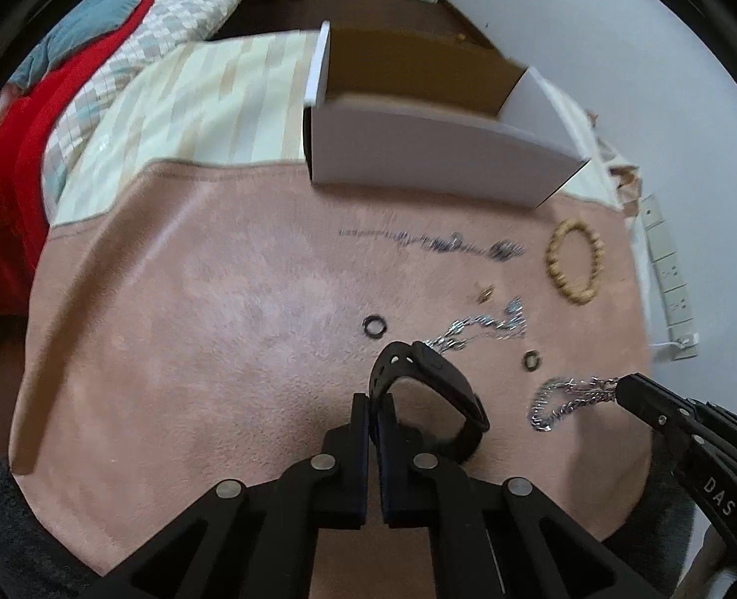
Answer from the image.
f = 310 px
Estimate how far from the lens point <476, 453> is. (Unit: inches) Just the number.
6.4

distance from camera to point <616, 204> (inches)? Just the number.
10.2

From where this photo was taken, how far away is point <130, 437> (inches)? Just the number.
5.3

